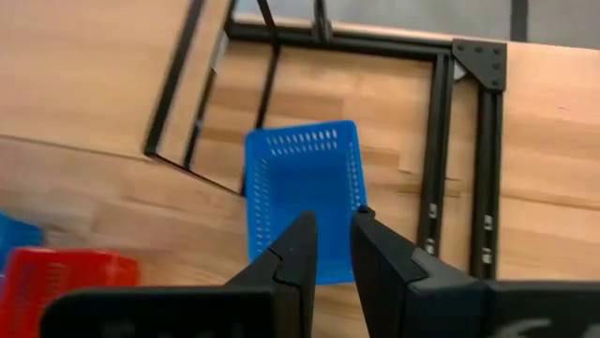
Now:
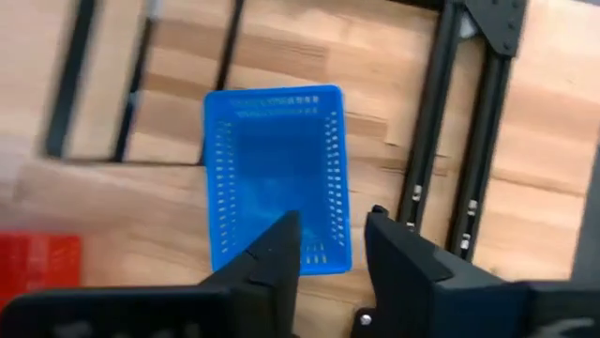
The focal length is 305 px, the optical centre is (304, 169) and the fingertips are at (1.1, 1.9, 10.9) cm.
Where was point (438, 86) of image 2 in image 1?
[440, 119]
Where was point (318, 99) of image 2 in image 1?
[337, 132]
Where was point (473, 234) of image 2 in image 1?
[494, 249]
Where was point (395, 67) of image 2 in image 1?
[401, 108]
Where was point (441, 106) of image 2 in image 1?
[445, 135]
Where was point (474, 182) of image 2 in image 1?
[486, 199]
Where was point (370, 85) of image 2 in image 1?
[382, 124]
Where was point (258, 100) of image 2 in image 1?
[288, 136]
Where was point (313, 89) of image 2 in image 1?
[331, 124]
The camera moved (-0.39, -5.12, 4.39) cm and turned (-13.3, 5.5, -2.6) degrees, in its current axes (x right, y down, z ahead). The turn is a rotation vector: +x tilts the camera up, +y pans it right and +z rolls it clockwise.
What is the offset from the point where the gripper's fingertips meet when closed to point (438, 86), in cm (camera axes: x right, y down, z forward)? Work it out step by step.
Same point in image 1: (440, 119)
Lens distortion: small
Corrected for the turn = (440, 119) rotated by (13.3, -5.5, 2.6) degrees = (417, 51)
Shift in y = 51 - 86 = -35 px
Pixels from centre = 51 - 169 = -118 px
Depth = (focal length * move down - pixels from centre * move ahead) / shift = (305 * (-5.12) - (-118) * 4.39) / (-35) = (-1561.6 - (-518.02)) / (-35) = -1043.58 / (-35) = 29.8 cm
Right of the camera = (x - centre x) * depth / focal length = (438 - 304) * 29.8 / 305 = 13.1 cm
Down from the camera = (y - centre y) * depth / focal length = (86 - 169) * 29.8 / 305 = -8.1 cm
Offset = (right, down, depth) - fingertips = (13.1, -8.1, 29.8) - (1.1, 1.9, 10.9) = (12.0, -10.0, 18.9) cm
Between the fingers? no
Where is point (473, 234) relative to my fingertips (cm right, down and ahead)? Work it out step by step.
Same point in image 1: (494, 249)
Lens distortion: small
Corrected for the turn = (494, 249) rotated by (13.3, -5.5, 2.6) degrees = (448, 181)
Shift in y = 181 - 234 = -53 px
Pixels from centre = 181 - 169 = 12 px
Depth = (focal length * move down - pixels from centre * move ahead) / shift = (305 * (-5.12) - 12 * 4.39) / (-53) = (-1561.6 - 52.68) / (-53) = -1614.28 / (-53) = 30.5 cm
Right of the camera: about 17.1 cm
Down from the camera: about 6.5 cm
Offset = (right, down, depth) - fingertips = (17.1, 6.5, 30.5) - (1.1, 1.9, 10.9) = (16.0, 4.6, 19.6) cm
Between the fingers? no
